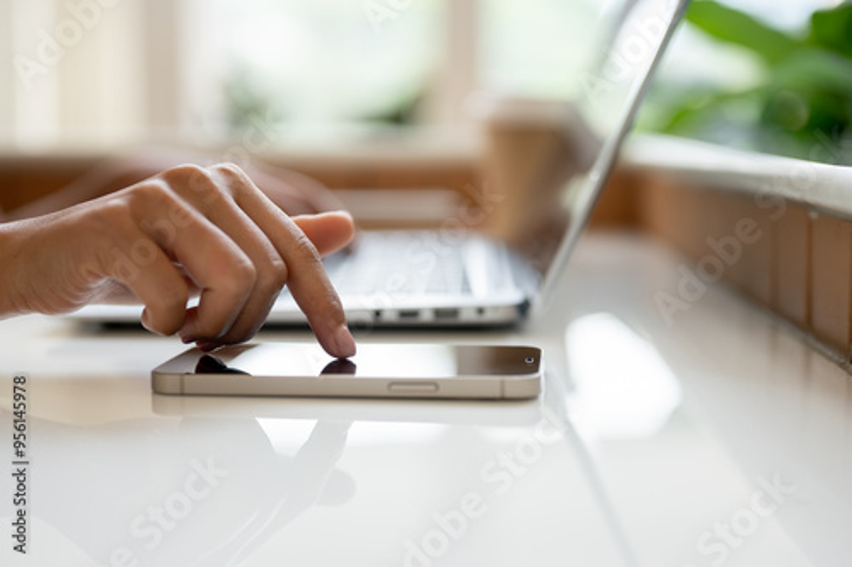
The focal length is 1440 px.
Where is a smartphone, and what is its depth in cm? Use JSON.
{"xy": [356, 370], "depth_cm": 53.4}
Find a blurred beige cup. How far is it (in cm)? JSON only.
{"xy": [527, 160], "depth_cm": 113.8}
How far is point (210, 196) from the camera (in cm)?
52.2
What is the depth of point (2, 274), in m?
0.53
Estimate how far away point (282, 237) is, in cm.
53.8
